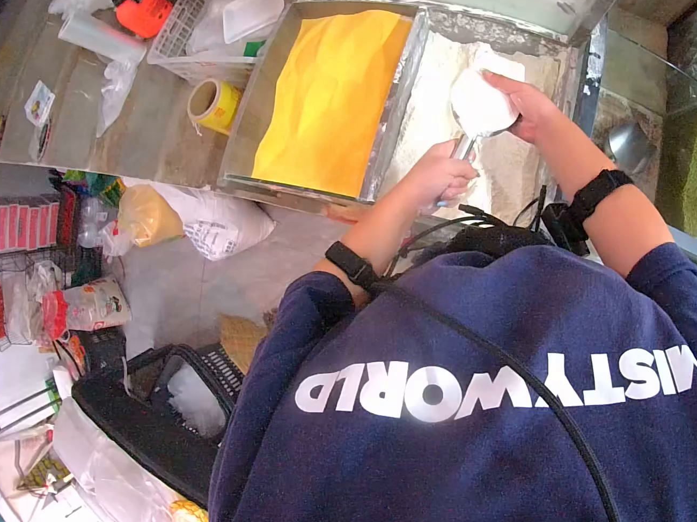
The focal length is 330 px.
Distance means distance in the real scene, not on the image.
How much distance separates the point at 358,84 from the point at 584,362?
0.623 metres

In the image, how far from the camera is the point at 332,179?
61.3 cm

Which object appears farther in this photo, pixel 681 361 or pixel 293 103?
pixel 293 103

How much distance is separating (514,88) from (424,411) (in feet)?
1.192

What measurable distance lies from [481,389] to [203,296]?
66.91 inches

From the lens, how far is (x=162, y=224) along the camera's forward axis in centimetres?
134.9

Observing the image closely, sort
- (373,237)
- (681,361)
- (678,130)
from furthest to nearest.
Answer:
(678,130) → (373,237) → (681,361)

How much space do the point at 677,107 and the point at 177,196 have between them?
1759 millimetres

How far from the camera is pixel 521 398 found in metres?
0.136

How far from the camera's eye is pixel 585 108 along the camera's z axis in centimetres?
38.6

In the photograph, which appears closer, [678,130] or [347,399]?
[347,399]

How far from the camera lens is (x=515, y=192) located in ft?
1.798

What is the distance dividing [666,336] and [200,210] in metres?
1.470

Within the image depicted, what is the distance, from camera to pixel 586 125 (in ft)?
1.282

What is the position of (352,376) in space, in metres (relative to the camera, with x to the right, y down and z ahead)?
(0.001, 0.066, 0.182)

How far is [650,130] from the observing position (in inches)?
19.40

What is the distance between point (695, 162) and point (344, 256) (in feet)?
2.372

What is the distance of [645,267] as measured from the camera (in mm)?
197

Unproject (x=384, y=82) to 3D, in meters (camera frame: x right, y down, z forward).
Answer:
(0.051, -0.346, 0.573)

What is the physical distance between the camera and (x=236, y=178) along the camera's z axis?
604 mm

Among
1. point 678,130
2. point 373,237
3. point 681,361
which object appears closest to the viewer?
point 681,361

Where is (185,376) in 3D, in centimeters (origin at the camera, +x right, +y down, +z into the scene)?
(-76.5, 49.0, 129.8)
